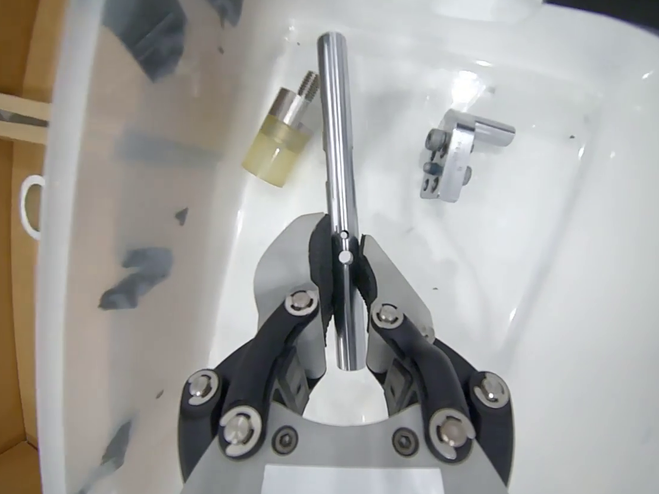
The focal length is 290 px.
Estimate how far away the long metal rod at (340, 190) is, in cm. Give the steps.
Actual span ~ 14.3 cm
Edge pixels: (331, 32), (352, 370)
Apparent span = sqrt((352 - 331)**2 + (370 - 32)**2) = 339 px
Depth = focal length * actual span / apparent span = 290 * 14.3 / 339 = 12.2 cm
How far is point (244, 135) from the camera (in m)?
0.162
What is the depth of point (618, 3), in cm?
8.3
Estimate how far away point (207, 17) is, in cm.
11.4
